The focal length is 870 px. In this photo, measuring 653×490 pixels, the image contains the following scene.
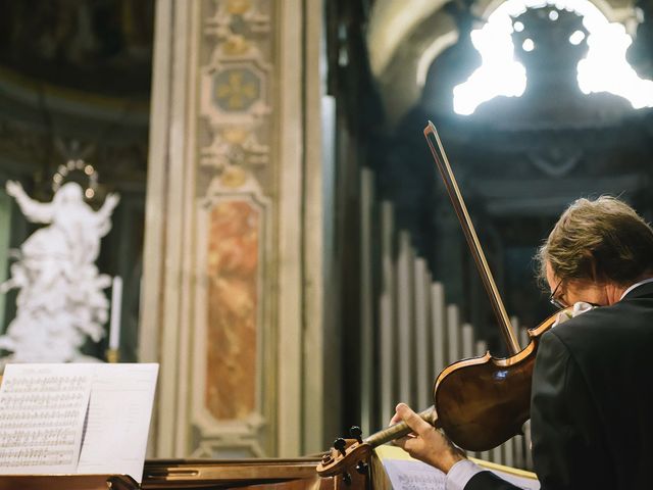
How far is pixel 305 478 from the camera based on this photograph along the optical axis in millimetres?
2443

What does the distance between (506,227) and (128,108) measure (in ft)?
11.2

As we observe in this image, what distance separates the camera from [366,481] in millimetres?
2285

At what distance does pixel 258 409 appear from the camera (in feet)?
14.7

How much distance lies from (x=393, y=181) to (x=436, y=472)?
510cm

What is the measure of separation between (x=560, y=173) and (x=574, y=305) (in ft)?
19.8

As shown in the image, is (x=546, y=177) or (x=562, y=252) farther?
(x=546, y=177)

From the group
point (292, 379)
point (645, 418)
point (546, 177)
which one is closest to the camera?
point (645, 418)

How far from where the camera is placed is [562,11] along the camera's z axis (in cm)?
748

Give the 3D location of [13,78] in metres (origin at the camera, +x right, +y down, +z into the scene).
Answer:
(-2.35, -1.25, 6.55)

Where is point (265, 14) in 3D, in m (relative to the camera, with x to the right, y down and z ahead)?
(-0.35, -1.33, 5.04)

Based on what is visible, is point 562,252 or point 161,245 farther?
point 161,245

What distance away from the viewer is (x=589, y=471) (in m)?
1.79

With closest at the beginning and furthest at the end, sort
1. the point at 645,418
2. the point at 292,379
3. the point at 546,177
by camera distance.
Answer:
the point at 645,418, the point at 292,379, the point at 546,177

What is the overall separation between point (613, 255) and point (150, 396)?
4.49 ft

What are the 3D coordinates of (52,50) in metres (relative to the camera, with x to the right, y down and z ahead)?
(-2.16, -1.54, 6.89)

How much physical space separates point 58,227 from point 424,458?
180 inches

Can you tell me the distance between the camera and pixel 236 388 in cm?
450

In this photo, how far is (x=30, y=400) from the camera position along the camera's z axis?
2559mm

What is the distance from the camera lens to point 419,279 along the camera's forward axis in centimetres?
487

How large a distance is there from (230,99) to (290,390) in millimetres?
1676

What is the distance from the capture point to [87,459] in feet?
8.15

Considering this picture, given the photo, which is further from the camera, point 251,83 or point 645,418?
point 251,83
